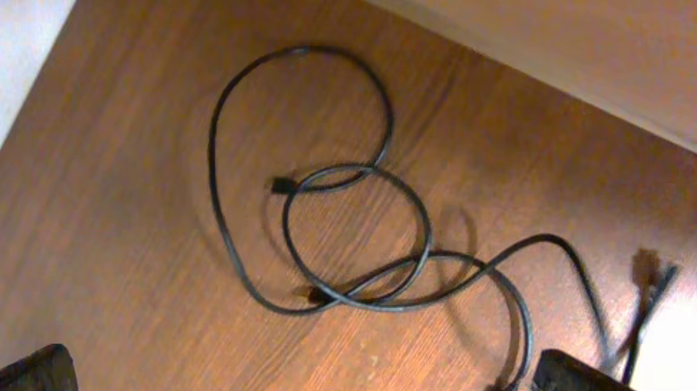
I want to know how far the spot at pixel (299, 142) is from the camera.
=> The camera is 43.2 cm from the spot at pixel (299, 142).
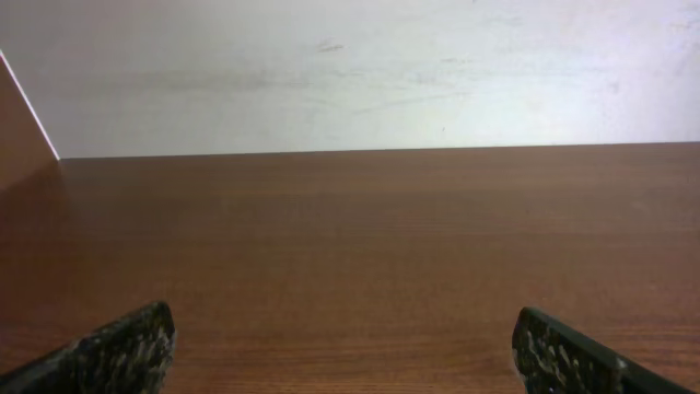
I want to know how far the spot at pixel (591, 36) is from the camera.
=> The camera is 52.9 cm from the spot at pixel (591, 36).
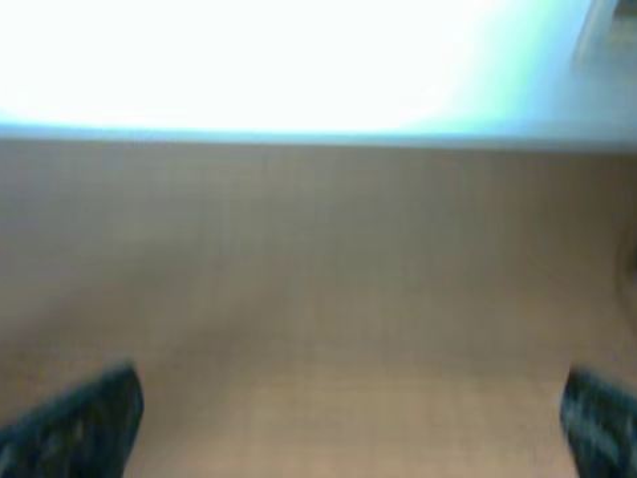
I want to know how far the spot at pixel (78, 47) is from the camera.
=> The camera is 61.9 cm from the spot at pixel (78, 47).
